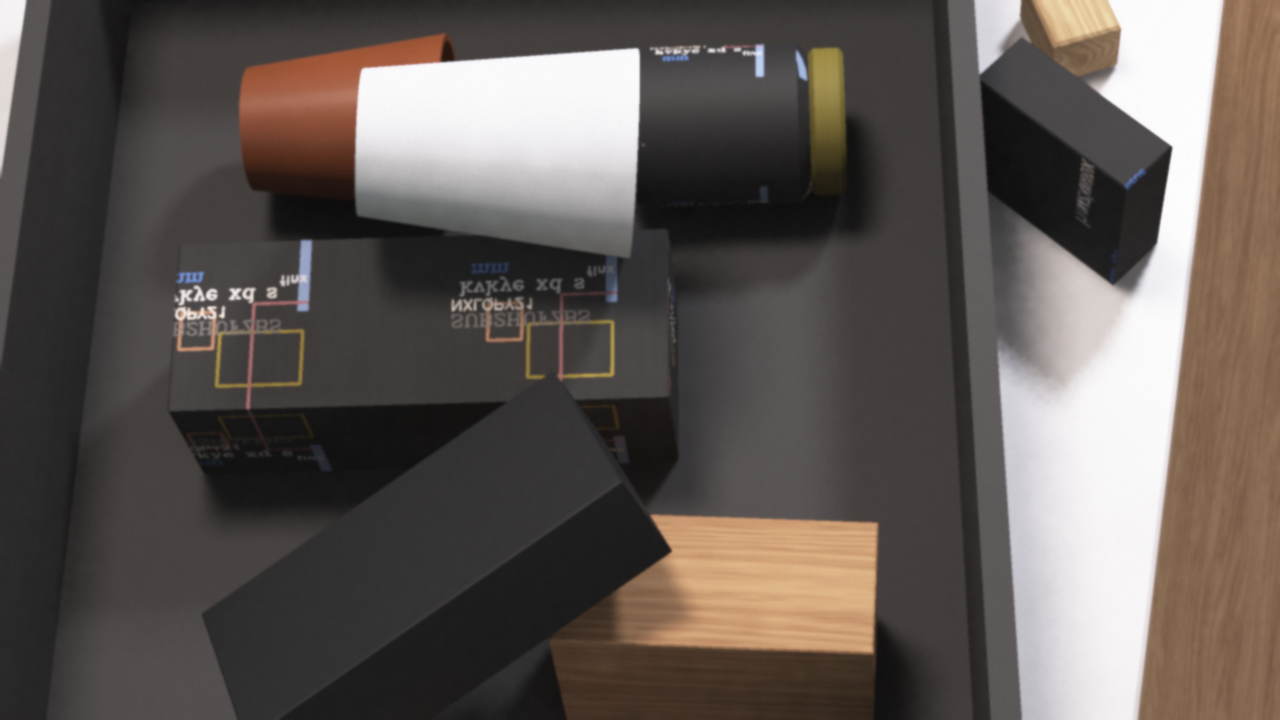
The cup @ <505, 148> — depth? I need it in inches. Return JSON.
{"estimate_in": 44}
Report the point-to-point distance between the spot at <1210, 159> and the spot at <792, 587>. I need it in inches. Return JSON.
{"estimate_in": 52}
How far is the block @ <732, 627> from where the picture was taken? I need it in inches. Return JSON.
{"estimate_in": 42}
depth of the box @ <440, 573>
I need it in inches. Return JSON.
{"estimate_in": 41}
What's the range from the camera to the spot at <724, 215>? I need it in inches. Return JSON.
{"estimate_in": 50}
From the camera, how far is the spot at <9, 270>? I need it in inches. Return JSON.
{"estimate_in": 45}
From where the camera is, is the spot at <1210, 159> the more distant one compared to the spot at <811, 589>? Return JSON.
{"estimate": true}
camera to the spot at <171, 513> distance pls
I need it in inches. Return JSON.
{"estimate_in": 48}
